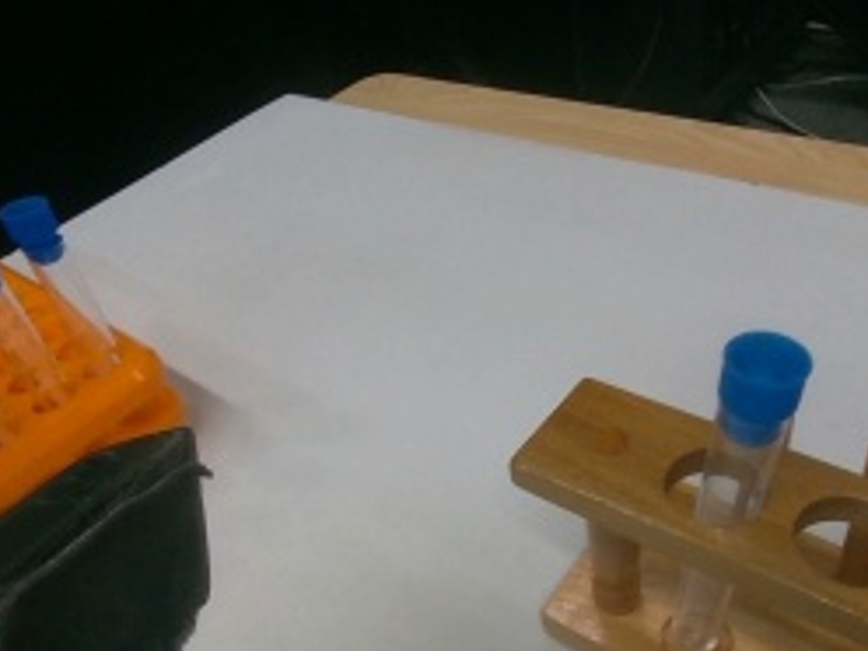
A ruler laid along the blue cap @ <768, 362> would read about 22 mm.
